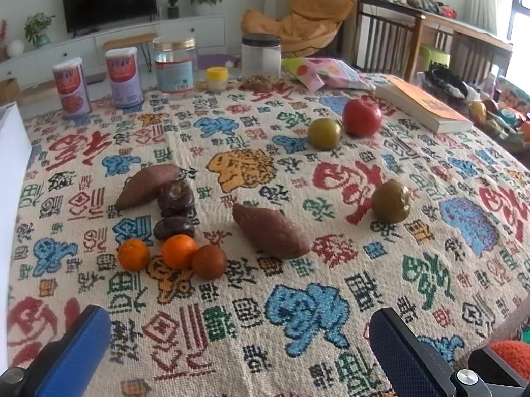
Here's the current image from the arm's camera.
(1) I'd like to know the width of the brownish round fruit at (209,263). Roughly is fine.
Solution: 31 mm
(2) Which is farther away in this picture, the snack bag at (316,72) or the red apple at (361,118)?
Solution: the snack bag
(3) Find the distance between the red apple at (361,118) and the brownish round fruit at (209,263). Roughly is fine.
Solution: 356 mm
